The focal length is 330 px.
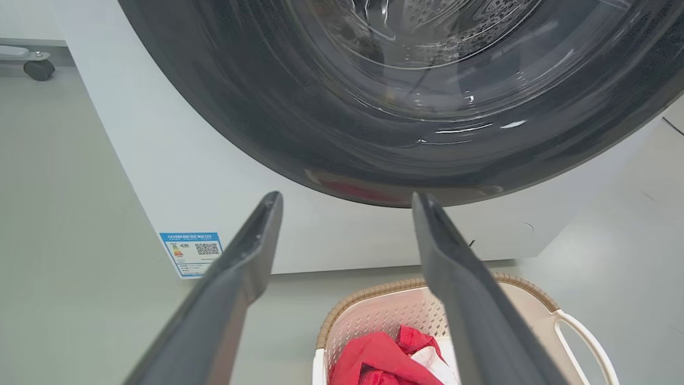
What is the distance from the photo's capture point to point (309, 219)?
0.418m

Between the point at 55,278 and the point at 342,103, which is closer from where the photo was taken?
the point at 342,103

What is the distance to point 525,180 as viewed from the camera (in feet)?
1.140

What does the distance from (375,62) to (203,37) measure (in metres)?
0.146

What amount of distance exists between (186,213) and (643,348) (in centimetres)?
75.3

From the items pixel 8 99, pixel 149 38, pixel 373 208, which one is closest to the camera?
pixel 149 38

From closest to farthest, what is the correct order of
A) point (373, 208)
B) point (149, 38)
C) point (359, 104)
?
point (149, 38) < point (359, 104) < point (373, 208)

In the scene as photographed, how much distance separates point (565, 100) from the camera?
299 mm

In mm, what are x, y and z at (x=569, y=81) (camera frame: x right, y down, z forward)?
(209, -102, 292)

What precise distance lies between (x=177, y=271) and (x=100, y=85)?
11.76 inches

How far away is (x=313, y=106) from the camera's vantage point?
0.292 m

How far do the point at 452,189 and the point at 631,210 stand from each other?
74.3 cm

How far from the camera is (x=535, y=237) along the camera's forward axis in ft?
1.673

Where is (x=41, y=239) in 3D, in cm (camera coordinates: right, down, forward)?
(-44.3, 7.0, 47.0)

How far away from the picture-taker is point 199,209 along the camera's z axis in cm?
38.9

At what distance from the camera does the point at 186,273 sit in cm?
47.9

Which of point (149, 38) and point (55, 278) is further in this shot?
point (55, 278)

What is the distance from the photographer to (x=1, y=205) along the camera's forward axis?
1.622 ft

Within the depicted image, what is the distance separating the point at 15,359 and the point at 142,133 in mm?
325

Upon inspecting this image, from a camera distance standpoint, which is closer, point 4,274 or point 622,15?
point 622,15

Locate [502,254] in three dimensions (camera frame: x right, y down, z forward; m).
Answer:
(0.268, 0.104, 0.540)

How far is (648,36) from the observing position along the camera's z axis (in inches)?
10.25

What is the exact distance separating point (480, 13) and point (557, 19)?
6.9 cm
